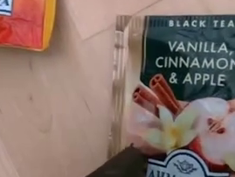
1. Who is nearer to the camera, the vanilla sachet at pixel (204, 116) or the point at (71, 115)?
The vanilla sachet at pixel (204, 116) is nearer the lens.
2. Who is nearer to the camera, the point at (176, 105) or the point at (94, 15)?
The point at (176, 105) is nearer the lens.
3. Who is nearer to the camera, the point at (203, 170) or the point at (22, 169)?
The point at (203, 170) is nearer the lens.
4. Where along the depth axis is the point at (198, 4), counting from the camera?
It's roughly 4.1 inches from the lens.
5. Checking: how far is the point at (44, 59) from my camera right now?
It's 4.6 inches away.
